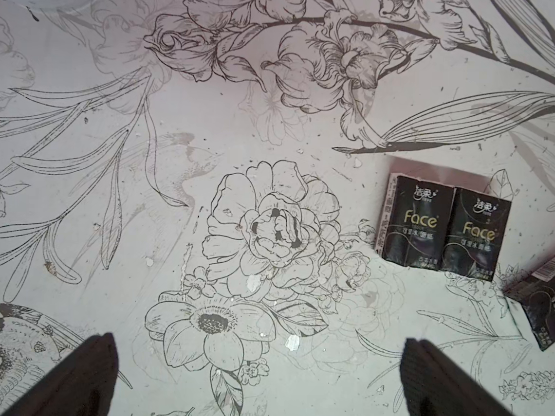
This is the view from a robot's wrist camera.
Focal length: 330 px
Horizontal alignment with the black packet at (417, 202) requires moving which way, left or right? right
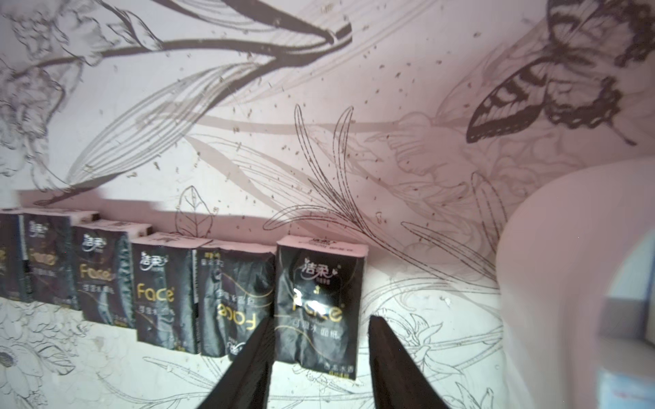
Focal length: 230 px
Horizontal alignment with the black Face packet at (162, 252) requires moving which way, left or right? left
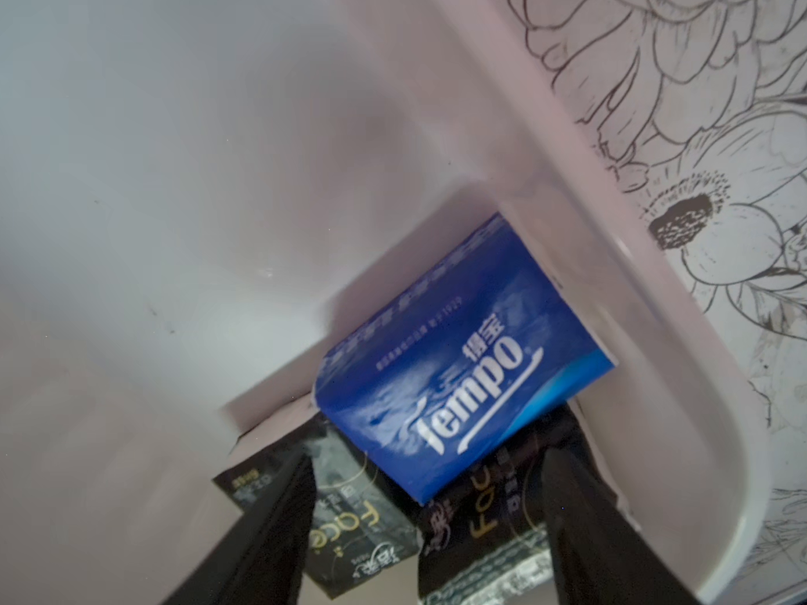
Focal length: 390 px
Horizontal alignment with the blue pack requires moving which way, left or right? right
